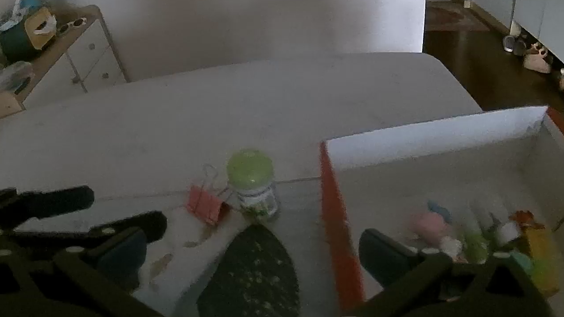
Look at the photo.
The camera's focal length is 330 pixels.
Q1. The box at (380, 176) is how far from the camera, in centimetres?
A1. 31.8cm

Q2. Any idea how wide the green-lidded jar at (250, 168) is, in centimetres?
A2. 4.2cm

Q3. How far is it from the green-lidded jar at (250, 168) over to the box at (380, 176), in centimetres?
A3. 13.2cm

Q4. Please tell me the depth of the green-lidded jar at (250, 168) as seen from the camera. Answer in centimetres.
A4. 31.4cm

